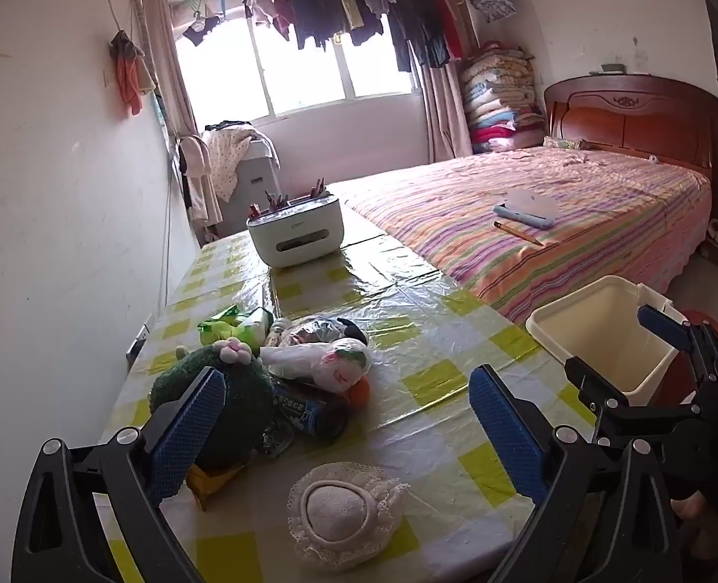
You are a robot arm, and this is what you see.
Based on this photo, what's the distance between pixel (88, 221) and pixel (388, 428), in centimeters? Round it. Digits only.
92
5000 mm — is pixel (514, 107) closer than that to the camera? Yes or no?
yes
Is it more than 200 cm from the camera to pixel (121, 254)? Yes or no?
no
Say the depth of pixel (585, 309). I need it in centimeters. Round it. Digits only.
35
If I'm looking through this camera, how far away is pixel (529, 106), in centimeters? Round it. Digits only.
217
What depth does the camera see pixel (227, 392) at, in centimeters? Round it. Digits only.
22
